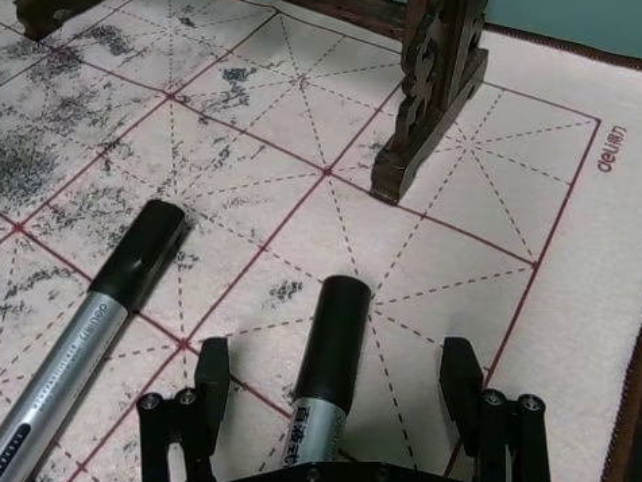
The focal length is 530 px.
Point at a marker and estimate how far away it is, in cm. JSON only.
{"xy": [7, 463], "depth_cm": 16.0}
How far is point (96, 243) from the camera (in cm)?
22.7
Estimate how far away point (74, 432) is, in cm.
17.8
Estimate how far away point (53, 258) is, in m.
0.223
